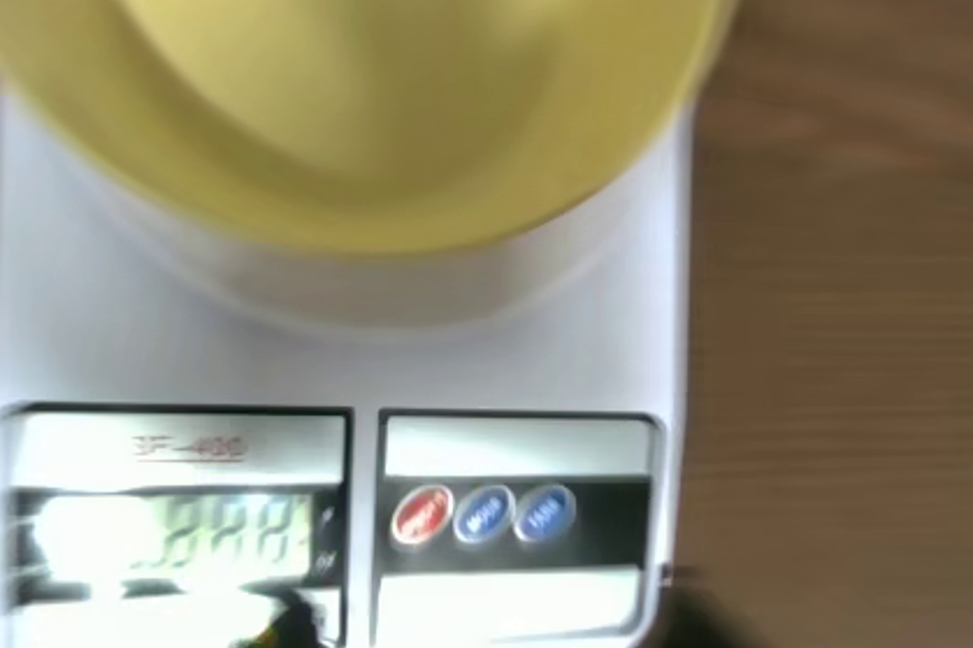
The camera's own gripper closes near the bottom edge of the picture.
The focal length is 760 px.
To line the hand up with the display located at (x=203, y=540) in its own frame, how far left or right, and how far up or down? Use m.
left 0.061 m; down 0.031 m
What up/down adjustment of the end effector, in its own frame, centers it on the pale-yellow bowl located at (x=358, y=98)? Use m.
up 0.054 m
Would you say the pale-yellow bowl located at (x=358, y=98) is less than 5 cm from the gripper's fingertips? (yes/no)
no
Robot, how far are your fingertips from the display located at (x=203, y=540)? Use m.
~0.088 m
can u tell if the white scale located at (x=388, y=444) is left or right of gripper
left
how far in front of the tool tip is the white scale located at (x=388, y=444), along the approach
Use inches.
~2.8 in
